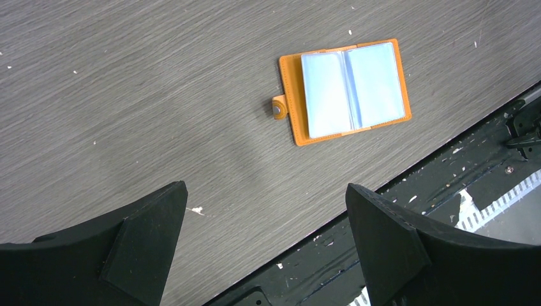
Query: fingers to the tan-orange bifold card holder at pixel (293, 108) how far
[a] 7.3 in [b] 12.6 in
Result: a
